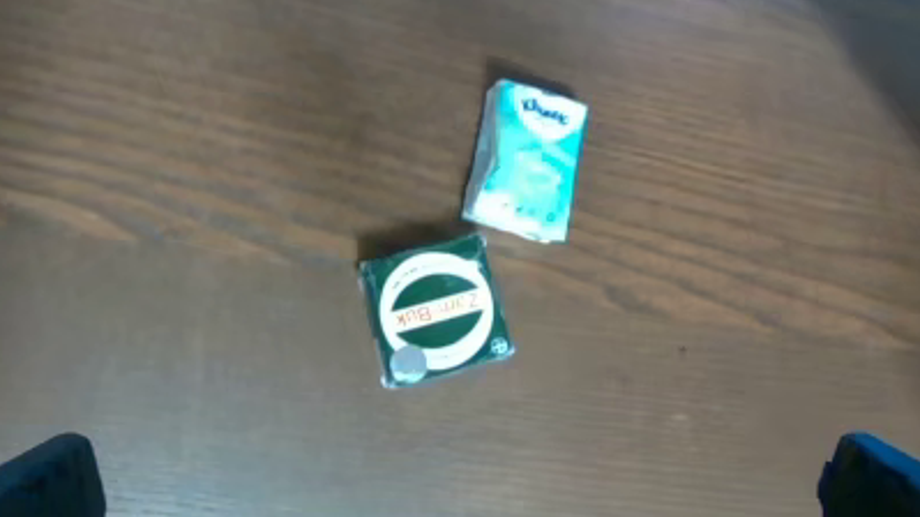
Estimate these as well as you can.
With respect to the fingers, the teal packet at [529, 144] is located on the right.
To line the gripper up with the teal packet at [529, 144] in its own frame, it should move 3.7 cm to the right and 6.4 cm down.
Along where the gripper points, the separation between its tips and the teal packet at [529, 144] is 28.7 cm.
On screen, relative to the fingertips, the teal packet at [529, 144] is higher.
